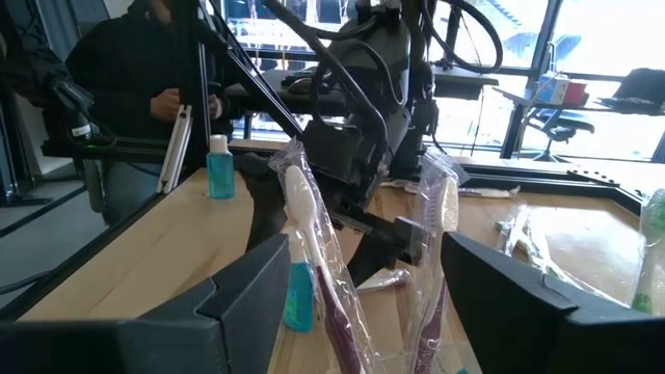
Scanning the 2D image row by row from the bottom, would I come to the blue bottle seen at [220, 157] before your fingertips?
no

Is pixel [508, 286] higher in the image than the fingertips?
no

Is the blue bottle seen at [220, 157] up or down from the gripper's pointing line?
down

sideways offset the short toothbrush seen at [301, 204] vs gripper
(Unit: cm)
3.0 cm left

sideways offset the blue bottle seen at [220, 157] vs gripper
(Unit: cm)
17.3 cm left

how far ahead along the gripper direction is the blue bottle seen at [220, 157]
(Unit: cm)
34.5 cm

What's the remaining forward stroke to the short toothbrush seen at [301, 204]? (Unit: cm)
6.5 cm

